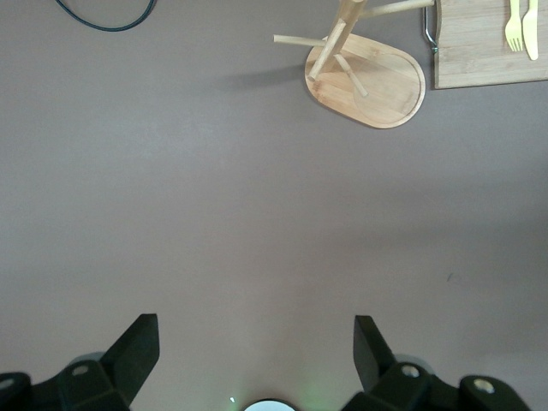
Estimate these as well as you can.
real distance pixel column 234, row 108 to pixel column 13, row 182	46.2 centimetres.
viewer distance to pixel column 65, row 148	63.3 centimetres.
viewer distance to pixel column 345, row 257	65.1 centimetres.
pixel column 39, row 283 distance to camera	68.2 centimetres.
